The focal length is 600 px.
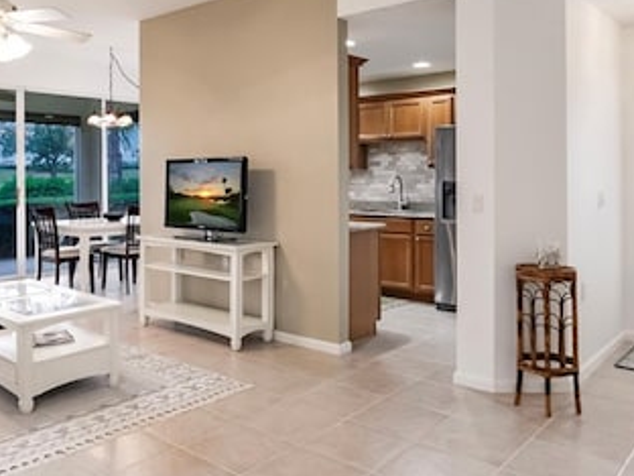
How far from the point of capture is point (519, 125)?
11.8 feet

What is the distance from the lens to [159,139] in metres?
5.36

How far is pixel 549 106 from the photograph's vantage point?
3.62 metres

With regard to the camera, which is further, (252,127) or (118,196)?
(118,196)

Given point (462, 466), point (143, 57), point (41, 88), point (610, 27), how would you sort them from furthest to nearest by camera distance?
point (41, 88), point (143, 57), point (610, 27), point (462, 466)

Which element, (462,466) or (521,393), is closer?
(462,466)

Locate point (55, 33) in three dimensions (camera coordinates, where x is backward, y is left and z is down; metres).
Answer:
(-3.82, 1.78, -1.39)

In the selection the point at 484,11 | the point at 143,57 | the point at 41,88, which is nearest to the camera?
the point at 484,11

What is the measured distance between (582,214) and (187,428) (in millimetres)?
2675

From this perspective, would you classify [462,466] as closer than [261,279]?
Yes

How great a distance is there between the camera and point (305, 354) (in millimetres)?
4368

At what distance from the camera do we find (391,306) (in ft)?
19.9

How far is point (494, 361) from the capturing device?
373 centimetres

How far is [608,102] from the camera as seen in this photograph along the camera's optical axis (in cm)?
438

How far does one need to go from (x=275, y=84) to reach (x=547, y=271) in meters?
2.30

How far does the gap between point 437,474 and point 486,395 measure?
1.06m

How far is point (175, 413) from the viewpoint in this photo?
3.24 metres

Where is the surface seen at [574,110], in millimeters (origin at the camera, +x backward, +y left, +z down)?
(-3780, -1536, -788)

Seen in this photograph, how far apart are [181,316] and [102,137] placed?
170 inches

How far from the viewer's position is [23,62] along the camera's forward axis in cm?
689

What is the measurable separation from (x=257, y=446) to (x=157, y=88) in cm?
357

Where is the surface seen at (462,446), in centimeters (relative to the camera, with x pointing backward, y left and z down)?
(-301, -65, 95)

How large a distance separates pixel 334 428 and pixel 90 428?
1.22m
